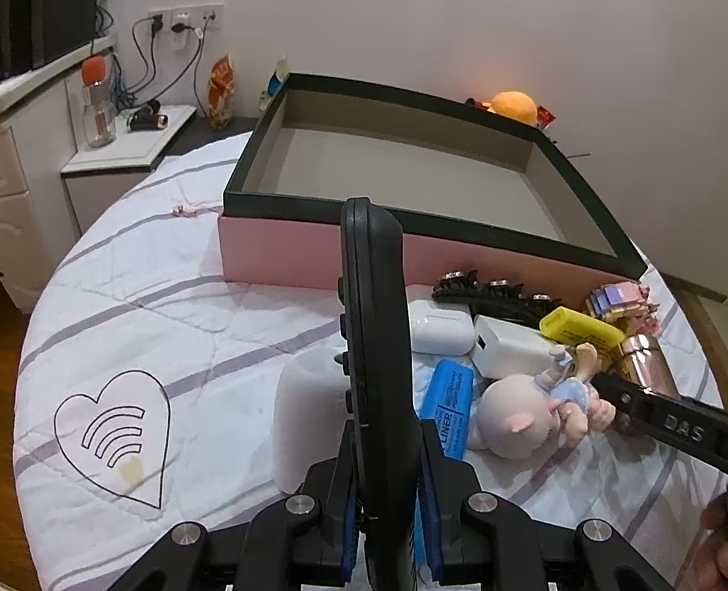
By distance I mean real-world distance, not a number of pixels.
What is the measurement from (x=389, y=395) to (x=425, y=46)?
1189 mm

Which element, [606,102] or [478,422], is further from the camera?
[606,102]

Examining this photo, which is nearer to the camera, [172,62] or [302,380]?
[302,380]

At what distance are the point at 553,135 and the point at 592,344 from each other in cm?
129.0

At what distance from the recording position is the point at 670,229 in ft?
4.873

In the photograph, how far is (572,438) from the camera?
0.485 feet

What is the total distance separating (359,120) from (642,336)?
1.059ft

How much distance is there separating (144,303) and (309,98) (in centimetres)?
26.4

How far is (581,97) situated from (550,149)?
106.3cm

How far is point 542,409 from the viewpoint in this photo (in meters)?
0.148

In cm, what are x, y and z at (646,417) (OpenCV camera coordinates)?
(13.0, 5.3, 13.0)

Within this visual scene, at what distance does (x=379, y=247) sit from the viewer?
82mm

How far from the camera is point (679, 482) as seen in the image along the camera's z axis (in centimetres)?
16.1

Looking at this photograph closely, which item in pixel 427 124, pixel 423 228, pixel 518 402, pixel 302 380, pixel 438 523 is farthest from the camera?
pixel 427 124

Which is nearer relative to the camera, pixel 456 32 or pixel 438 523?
pixel 438 523

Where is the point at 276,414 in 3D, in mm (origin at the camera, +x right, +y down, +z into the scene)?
(-32, 42, 126)

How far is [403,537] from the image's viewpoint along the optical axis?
0.249 ft

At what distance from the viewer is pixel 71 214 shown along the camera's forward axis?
32.64 inches

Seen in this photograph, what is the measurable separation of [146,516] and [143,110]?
45.37 inches

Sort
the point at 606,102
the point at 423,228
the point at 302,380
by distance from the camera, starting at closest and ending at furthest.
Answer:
the point at 302,380 < the point at 423,228 < the point at 606,102

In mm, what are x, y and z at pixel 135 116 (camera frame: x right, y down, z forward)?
(-656, -529, 848)

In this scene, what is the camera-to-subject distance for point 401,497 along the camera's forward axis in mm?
78

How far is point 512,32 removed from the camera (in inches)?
35.50
